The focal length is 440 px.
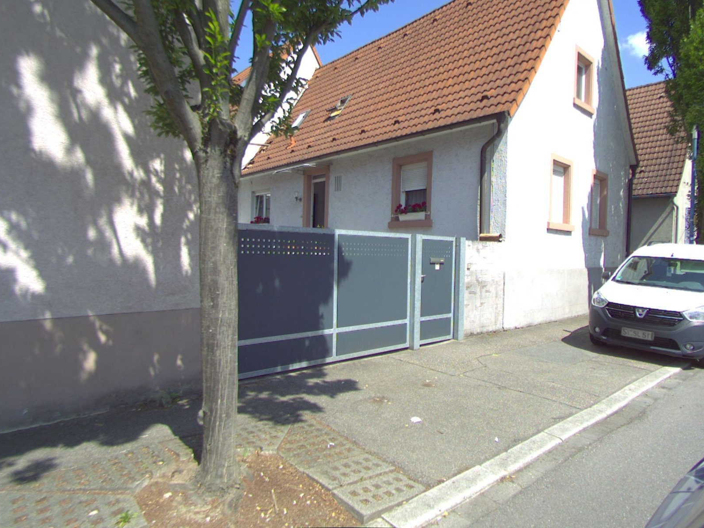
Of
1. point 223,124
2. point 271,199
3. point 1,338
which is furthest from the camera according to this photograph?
point 271,199

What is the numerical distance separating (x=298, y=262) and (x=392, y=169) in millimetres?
5889

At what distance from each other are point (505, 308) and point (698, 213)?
6491mm

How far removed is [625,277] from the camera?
7489mm

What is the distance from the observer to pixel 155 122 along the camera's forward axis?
2.48 meters

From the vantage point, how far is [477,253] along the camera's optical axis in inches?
303

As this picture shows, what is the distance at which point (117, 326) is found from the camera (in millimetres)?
3888

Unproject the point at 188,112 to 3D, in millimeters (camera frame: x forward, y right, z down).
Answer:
(2366, -895, -796)

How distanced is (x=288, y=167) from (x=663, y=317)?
363 inches

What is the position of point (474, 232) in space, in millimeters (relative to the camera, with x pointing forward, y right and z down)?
(8890, 2481, -607)

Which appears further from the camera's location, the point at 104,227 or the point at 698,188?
the point at 698,188

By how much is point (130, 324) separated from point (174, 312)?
1.34 feet

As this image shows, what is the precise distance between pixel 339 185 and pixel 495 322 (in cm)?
588

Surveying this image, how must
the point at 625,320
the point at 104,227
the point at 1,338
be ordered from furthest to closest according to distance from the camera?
1. the point at 625,320
2. the point at 104,227
3. the point at 1,338

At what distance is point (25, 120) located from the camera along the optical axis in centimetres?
339

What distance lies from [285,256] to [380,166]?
628 centimetres

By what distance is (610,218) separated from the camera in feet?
38.9

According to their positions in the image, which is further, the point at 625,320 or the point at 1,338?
the point at 625,320

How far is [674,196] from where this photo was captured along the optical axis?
53.9 ft

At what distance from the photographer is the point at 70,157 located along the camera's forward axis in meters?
3.58

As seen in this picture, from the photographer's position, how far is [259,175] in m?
15.3

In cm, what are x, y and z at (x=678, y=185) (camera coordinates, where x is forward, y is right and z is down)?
(1619, 1204, -278)
